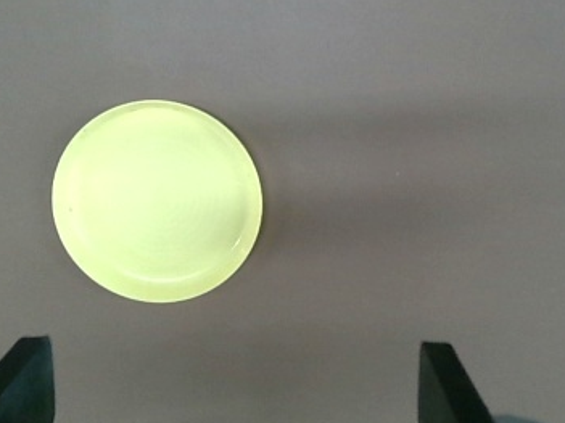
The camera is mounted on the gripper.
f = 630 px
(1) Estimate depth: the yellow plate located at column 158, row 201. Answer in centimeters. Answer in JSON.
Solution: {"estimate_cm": 56.3}
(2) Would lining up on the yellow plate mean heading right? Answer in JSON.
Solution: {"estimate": false}
